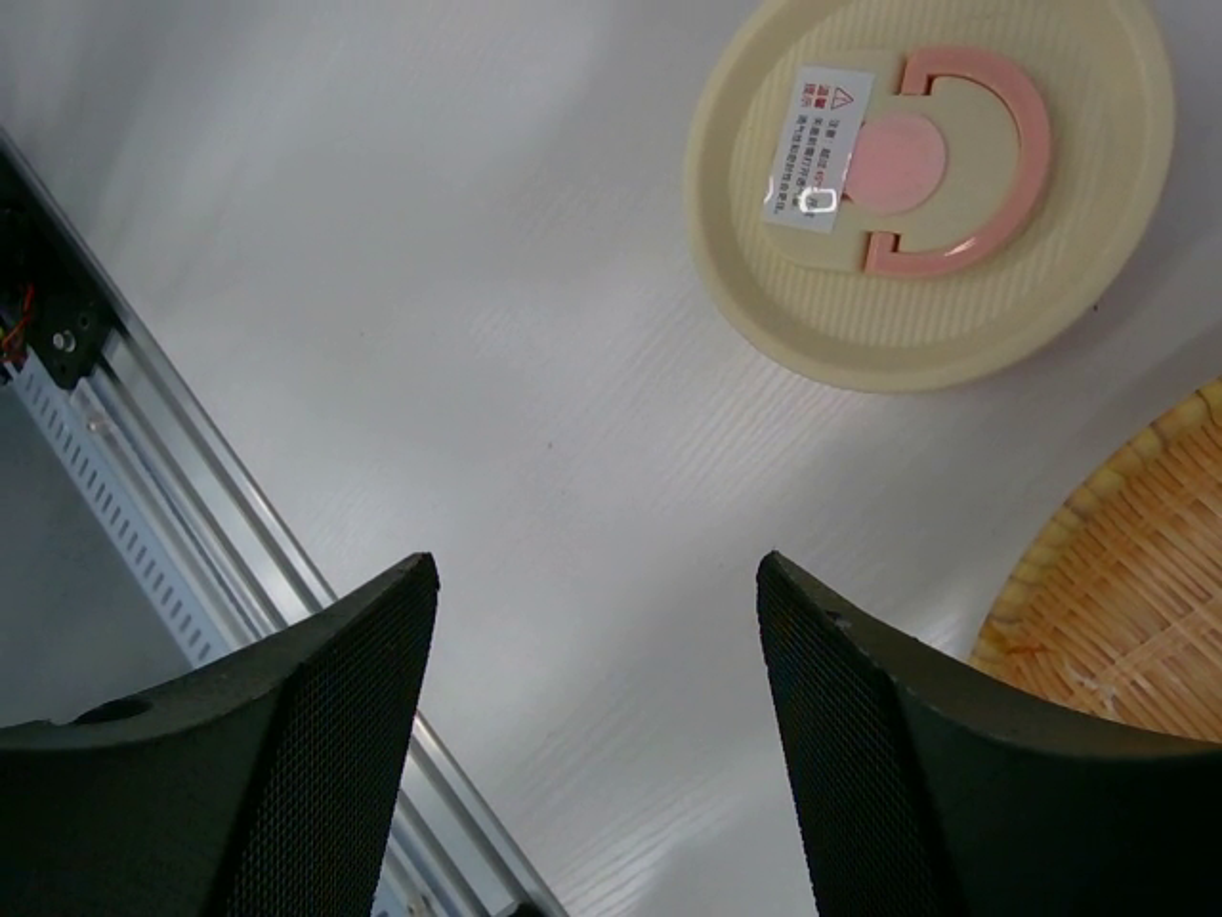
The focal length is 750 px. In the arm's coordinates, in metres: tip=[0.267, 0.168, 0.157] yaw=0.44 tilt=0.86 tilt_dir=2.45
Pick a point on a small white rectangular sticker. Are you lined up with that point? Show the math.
Small white rectangular sticker: at (829, 104)
Where the gripper would land, going straight down: (768, 480)
Error right in the picture ≈ 0.030 m
Error up in the picture ≈ 0.108 m
Picture right, in the arm's axes = (cos(yaw), sin(yaw)) = (cos(0.44), sin(0.44)) = (0.905, 0.426)
Picture up, in the arm's axes = (-sin(yaw), cos(yaw)) = (-0.426, 0.905)
Move = error right * picture right + error up * picture up = 0.030 * (0.905, 0.426) + 0.108 * (-0.426, 0.905) = (-0.019, 0.111) m
New position = tip + move = (0.267, 0.168) + (-0.019, 0.111) = (0.248, 0.279) m
Length of the move = sqrt((-0.019)^2 + 0.111^2) = 0.113 m
Lined up (within 0.02 m)? 0.113 >= 0.02, so no
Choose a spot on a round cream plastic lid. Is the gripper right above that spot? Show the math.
Round cream plastic lid: at (846, 323)
Where the gripper would land, going straight down: (768, 480)
Error right in the picture ≈ 0.036 m
Error up in the picture ≈ 0.053 m
Picture right, in the arm's axes = (cos(yaw), sin(yaw)) = (cos(0.44), sin(0.44)) = (0.905, 0.426)
Picture up, in the arm's axes = (-sin(yaw), cos(yaw)) = (-0.426, 0.905)
Move = error right * picture right + error up * picture up = 0.036 * (0.905, 0.426) + 0.053 * (-0.426, 0.905) = (0.010, 0.063) m
New position = tip + move = (0.267, 0.168) + (0.010, 0.063) = (0.277, 0.231) m
Length of the move = sqrt(0.010^2 + 0.063^2) = 0.064 m
Lined up (within 0.02 m)? 0.064 >= 0.02, so no
